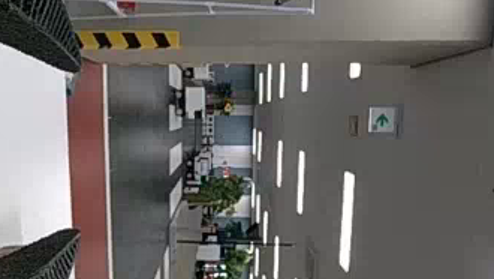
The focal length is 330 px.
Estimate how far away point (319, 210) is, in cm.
530.1
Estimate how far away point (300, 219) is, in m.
6.614
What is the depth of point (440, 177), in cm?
238.1
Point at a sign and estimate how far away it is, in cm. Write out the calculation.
Pixel: (383, 114)
Endpoints: (369, 120), (397, 120)
Apparent span = 397 − 369 = 28 px
Real span ≈ 25.6 cm
Distance from the camera = focal length × real span / apparent span = 330 × 25.6 / 28 = 301.7 cm
